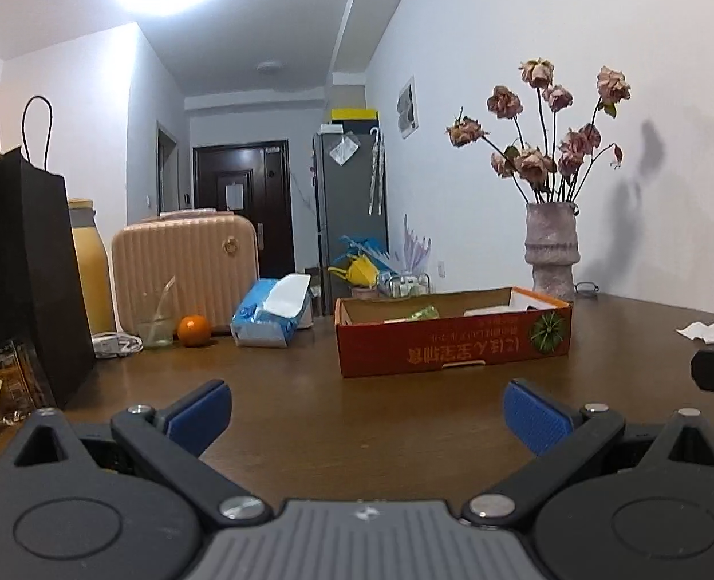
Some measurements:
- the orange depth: 0.7 metres.
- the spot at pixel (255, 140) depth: 4.9 metres.
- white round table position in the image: Not visible.
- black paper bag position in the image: (11, 274)
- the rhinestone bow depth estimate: Rhinestone bow not visible.
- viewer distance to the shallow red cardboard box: 0.5 metres.
